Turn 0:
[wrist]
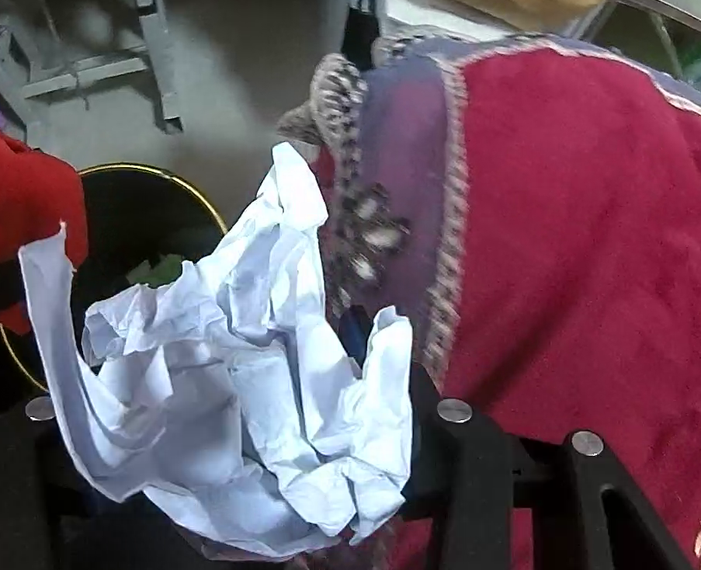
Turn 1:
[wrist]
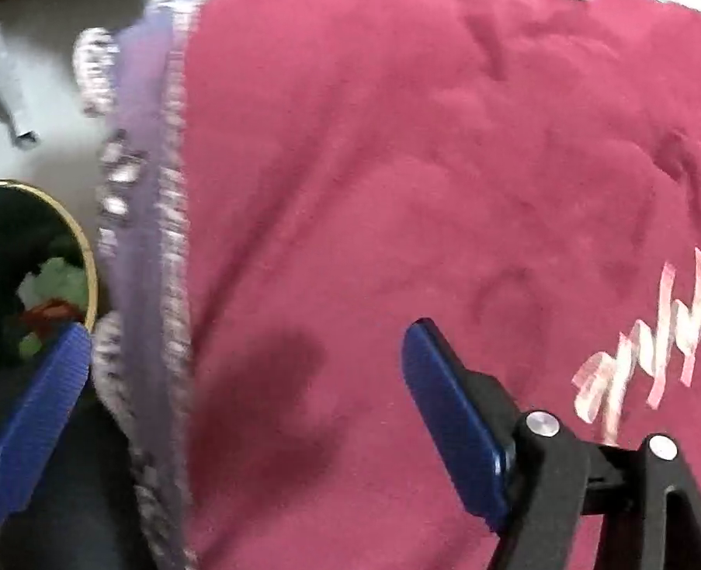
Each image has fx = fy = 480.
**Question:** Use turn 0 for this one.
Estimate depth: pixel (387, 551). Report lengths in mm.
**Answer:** 147 millimeters

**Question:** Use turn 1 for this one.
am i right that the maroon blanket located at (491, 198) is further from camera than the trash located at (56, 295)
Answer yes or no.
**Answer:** no

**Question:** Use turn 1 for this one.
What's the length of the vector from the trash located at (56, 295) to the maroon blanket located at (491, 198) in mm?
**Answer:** 548 millimeters

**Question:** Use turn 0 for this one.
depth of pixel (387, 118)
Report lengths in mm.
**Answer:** 212 millimeters

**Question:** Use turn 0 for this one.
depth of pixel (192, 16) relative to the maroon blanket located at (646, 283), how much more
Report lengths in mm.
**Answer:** 578 millimeters

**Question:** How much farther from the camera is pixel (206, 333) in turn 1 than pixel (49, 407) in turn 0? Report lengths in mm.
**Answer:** 80 millimeters

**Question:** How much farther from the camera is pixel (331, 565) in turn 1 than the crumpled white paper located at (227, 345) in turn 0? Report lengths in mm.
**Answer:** 65 millimeters

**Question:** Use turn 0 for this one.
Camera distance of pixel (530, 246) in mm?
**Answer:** 168 millimeters

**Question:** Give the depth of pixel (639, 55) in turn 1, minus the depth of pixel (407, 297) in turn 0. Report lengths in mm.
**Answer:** 73 millimeters

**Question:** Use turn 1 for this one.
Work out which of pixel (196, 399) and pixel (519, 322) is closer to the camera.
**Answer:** pixel (196, 399)

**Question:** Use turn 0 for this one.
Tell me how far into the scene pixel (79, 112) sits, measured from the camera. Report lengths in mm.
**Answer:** 666 millimeters

